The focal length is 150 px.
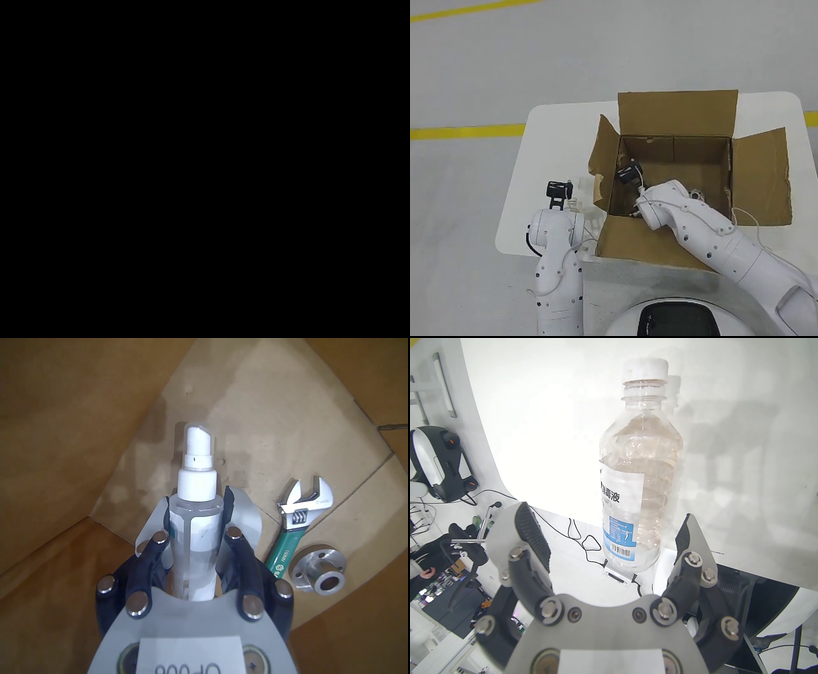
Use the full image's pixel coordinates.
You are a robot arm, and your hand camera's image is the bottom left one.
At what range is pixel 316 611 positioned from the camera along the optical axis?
175mm

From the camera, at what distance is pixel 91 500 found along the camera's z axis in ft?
0.423

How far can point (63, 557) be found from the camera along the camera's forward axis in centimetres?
10.6

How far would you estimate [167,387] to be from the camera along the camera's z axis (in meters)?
0.109

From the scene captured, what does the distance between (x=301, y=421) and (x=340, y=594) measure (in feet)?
0.658

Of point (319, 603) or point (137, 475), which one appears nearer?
point (137, 475)

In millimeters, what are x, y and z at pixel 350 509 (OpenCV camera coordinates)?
(141, 8, 130)

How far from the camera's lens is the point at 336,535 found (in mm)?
140

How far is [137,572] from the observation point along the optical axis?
0.069 metres

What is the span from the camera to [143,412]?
0.357ft

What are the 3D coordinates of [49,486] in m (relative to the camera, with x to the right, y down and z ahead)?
(-0.072, -0.007, 0.071)

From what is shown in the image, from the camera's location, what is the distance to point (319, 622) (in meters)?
0.171

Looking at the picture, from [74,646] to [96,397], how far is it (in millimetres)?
126

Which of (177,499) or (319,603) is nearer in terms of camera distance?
(177,499)

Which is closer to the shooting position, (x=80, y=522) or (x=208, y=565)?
(x=208, y=565)

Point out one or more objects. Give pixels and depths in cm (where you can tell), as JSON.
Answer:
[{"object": "adjustable wrench", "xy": [293, 528], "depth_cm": 13.3}, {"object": "round metal flange", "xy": [319, 573], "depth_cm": 13.2}, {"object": "slim clear spray bottle", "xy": [194, 528]}]

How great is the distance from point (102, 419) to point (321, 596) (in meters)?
0.264

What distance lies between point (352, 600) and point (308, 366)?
0.242m
